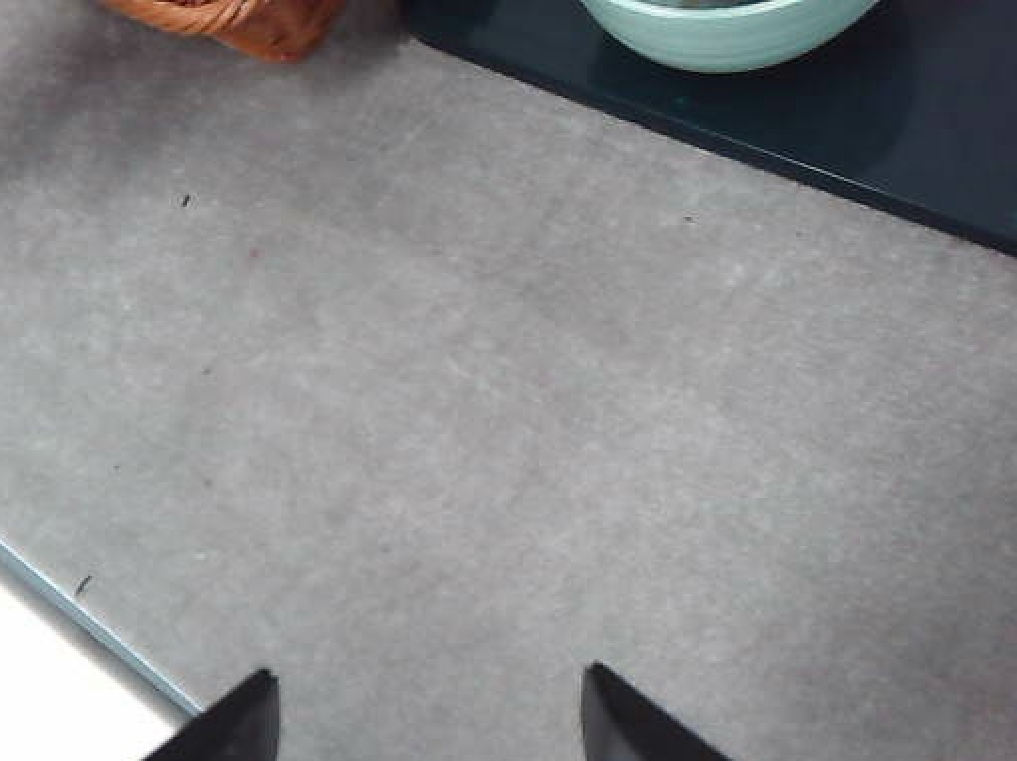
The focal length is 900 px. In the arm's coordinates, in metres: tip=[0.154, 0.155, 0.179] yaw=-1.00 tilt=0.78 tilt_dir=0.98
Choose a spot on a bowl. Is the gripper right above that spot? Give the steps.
Bowl: pixel (720, 31)
Where the gripper would land: (622, 747)
Error right in the image ≈ 0.047 m
Error up in the image ≈ 0.188 m
Image right, in the arm's axes = (cos(yaw), sin(yaw)) = (cos(-1.00), sin(-1.00)) = (0.540, -0.841)
Image up, in the arm's axes = (-sin(yaw), cos(yaw)) = (0.841, 0.540)
Move = error right * image right + error up * image up = 0.047 * (0.540, -0.841) + 0.188 * (0.841, 0.540) = (0.183, 0.062) m
Target = tip + move = (0.154, 0.155) + (0.183, 0.062) = (0.337, 0.217) m
Length of the move = sqrt(0.183^2 + 0.062^2) = 0.193 m
Lined up (within 0.02 m)? 0.193 >= 0.02, so no
